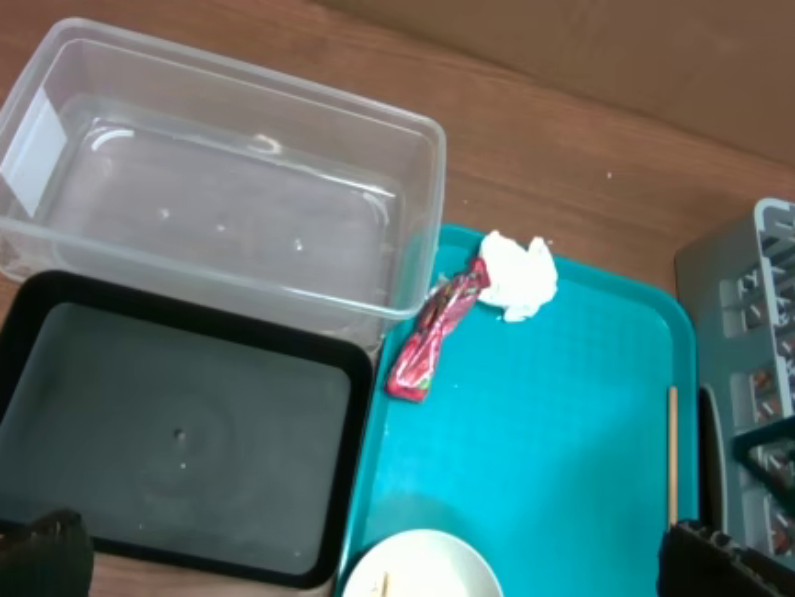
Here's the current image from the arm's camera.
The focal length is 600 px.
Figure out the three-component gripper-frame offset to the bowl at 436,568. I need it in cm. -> 4.4 centimetres to the right; 28.3 centimetres down; 25.2 centimetres forward
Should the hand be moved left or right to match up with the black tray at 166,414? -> left
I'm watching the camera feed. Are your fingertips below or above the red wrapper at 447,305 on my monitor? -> below
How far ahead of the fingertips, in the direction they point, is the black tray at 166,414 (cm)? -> 31.2 centimetres
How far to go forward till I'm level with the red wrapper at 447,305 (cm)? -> 39.9 centimetres
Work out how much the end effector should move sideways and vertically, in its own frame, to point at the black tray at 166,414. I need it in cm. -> 16.3 centimetres to the left; 18.6 centimetres down
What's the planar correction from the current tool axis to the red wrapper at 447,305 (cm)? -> 5.9 centimetres to the right; 13.3 centimetres down
